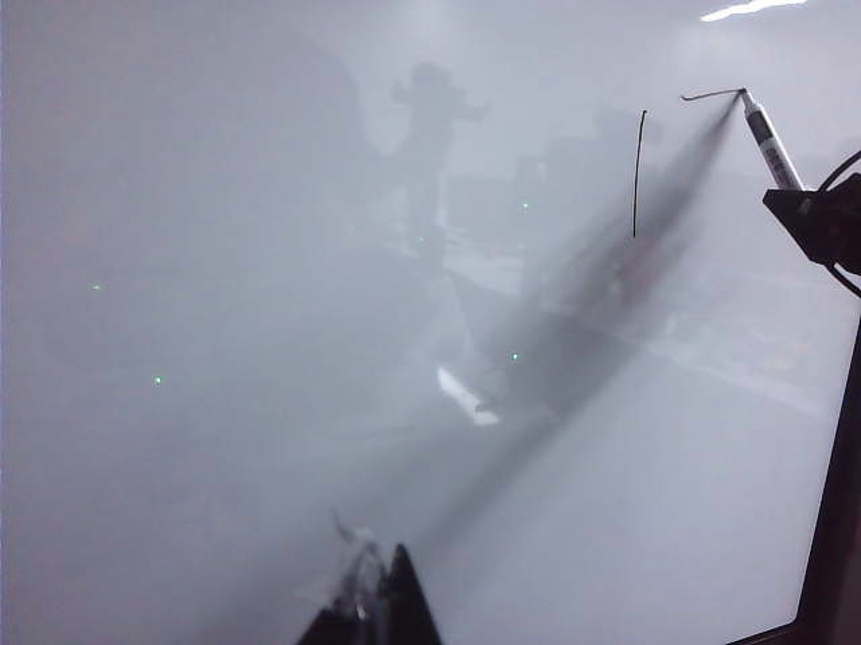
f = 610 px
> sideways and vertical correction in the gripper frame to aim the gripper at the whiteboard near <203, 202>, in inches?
Left by 5 in / down by 1 in
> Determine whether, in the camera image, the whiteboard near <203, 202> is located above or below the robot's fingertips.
Above
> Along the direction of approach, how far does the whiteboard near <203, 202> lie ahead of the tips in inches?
About 11 in
